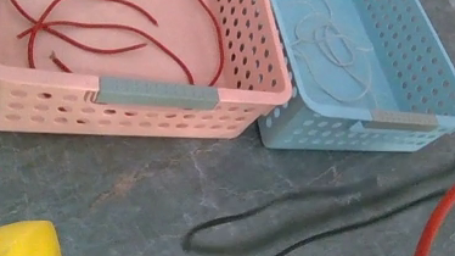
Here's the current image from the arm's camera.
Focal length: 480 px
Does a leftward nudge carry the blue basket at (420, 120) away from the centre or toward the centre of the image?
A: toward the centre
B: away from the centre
A
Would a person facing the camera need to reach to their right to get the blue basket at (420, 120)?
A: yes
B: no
B
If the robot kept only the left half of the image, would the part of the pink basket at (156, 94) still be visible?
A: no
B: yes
B
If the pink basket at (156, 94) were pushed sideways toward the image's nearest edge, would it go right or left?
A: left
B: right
A
